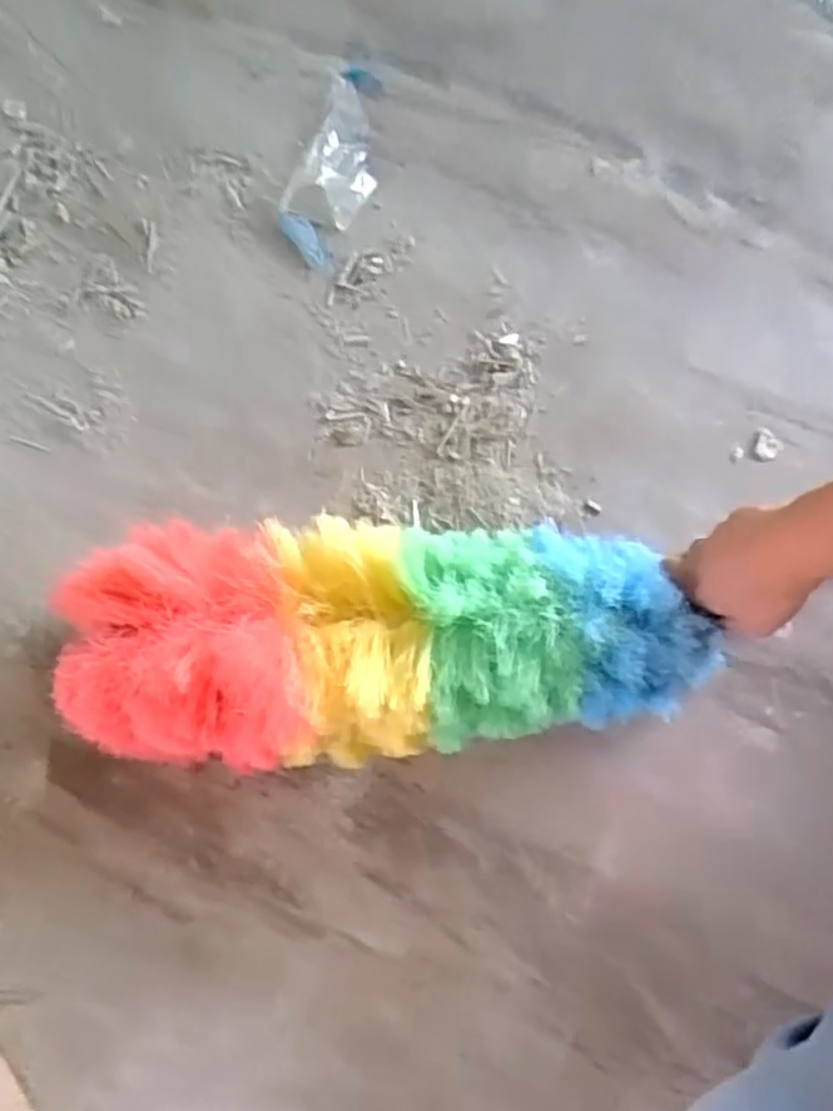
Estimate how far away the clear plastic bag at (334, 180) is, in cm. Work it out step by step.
Opposite edges: (379, 80), (301, 258)
Real span ≈ 17.6 cm
Span in the image = √((379 - 301)² + (258 - 80)²) = 194 px
Focal length ≈ 810 px
Distance = focal length · real span / span in the image = 810 · 17.6 / 194 = 73.5 cm
